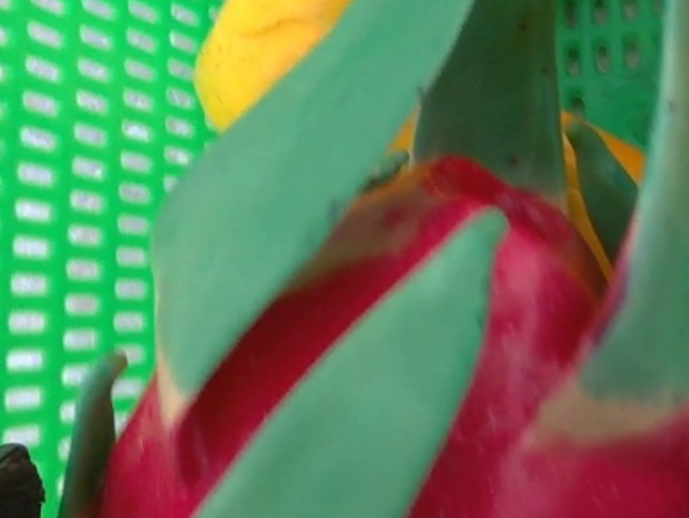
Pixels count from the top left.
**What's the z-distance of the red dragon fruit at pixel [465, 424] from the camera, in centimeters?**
6.9 cm.

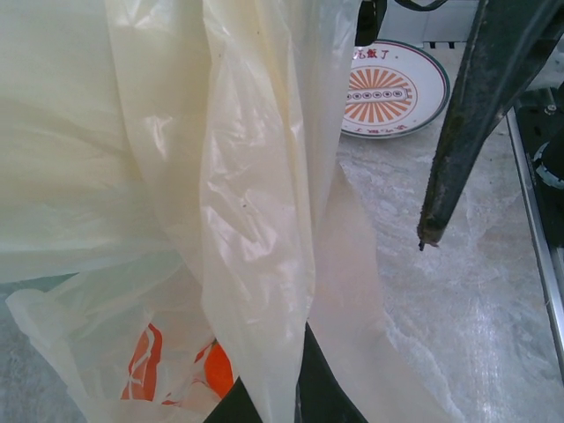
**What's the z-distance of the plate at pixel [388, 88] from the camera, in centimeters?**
49.3 cm.

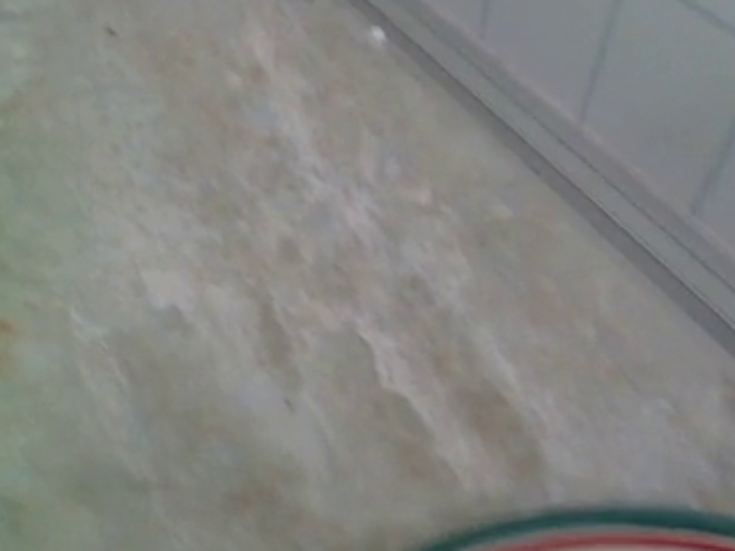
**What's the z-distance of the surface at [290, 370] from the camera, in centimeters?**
24.0 cm.

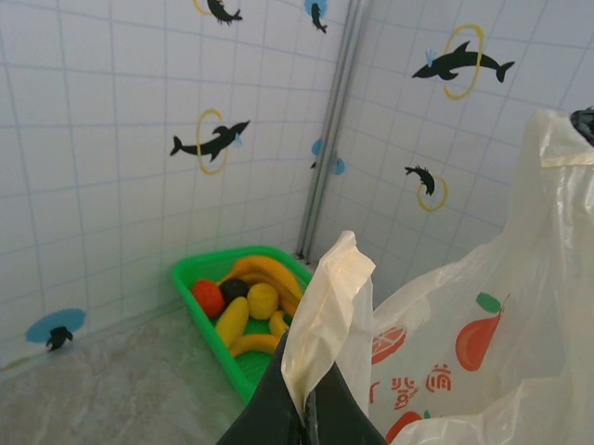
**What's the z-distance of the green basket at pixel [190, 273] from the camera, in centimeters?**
74.0 cm.

